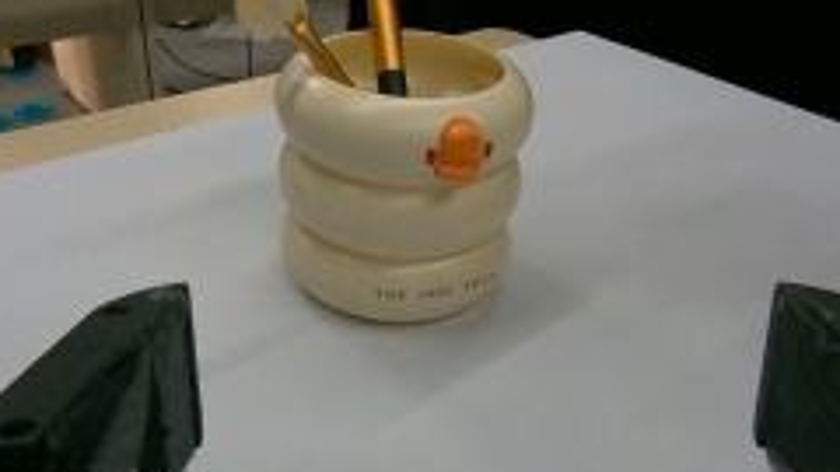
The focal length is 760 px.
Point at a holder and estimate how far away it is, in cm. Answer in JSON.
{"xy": [404, 176], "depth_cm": 27.7}
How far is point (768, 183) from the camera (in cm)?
46.2
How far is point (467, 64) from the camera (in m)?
0.335
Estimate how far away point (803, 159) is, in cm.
49.9
